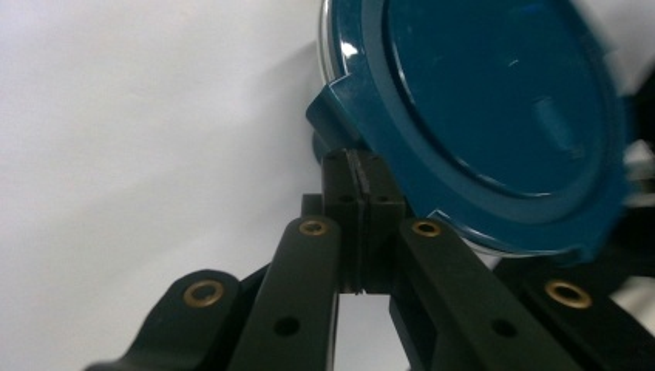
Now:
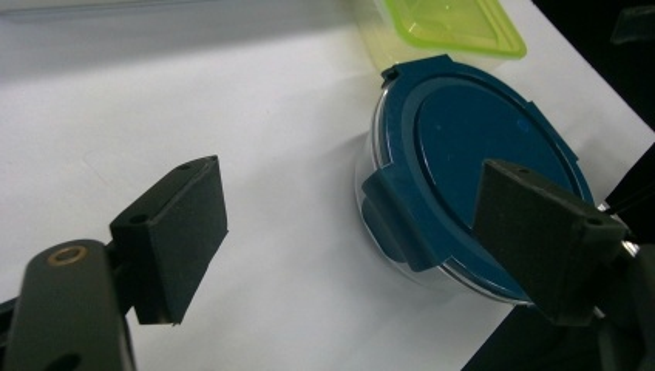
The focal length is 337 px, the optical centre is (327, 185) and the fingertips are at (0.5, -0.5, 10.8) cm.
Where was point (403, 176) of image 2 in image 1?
[366, 96]
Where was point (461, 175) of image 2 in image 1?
[454, 86]
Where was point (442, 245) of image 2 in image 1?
[424, 194]
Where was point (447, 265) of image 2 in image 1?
[430, 221]
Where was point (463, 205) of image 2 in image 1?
[454, 132]
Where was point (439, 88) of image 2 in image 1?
out of view
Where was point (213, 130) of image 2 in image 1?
[104, 47]
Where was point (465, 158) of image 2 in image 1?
[460, 59]
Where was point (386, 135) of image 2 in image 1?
[339, 32]
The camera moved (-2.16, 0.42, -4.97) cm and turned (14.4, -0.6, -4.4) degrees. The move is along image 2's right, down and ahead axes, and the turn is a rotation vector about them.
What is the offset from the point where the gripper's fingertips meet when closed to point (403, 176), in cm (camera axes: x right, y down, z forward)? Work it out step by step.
Same point in image 1: (366, 96)
Lens distortion: small
Corrected for the turn = (366, 96) rotated by (-14.4, 0.6, 4.4) degrees = (372, 186)
Parallax in x = 372 - 403 = -31 px
Pixels from centre = 372 - 327 = 45 px
Depth = (focal length * move right - pixels from centre * move ahead) / parallax = (337 * (-2.16) - 45 * (-4.97)) / (-31) = (-727.92 - (-223.65)) / (-31) = -504.27 / (-31) = 16.3 cm
Right of the camera = (x - centre x) * depth / focal length = (403 - 327) * 16.3 / 337 = 3.7 cm
Down from the camera = (y - centre y) * depth / focal length = (176 - 185) * 16.3 / 337 = -0.4 cm
From the fingertips = (right, down, depth) - fingertips = (3.7, -0.4, 16.3) - (0.5, -0.5, 10.8) = (3.2, 0.1, 5.5) cm
Would closing now pinch that exact spot? no
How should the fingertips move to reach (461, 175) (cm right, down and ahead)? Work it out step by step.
Same point in image 1: (454, 86)
Lens distortion: small
Corrected for the turn = (454, 86) rotated by (-14.4, 0.6, 4.4) degrees = (457, 183)
Parallax in y = 183 - 175 = 8 px, too small to triangulate
Estimated depth ~ 17.1 cm
Right of the camera = (x - centre x) * depth / focal length = (461 - 327) * 17.1 / 337 = 6.8 cm
Down from the camera = (y - centre y) * depth / focal length = (175 - 185) * 17.1 / 337 = -0.5 cm
From the fingertips = (right, down, depth) - fingertips = (6.8, -0.5, 17.1) - (0.5, -0.5, 10.8) = (6.3, 0.0, 6.3) cm
Would closing now pinch that exact spot? no
